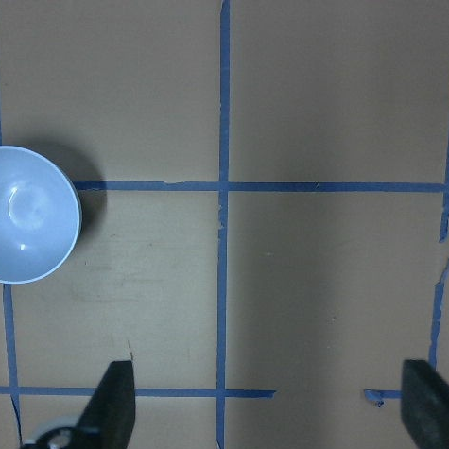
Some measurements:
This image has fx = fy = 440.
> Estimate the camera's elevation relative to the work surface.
47.3 centimeters.
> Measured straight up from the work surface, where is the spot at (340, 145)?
0.0 centimeters.
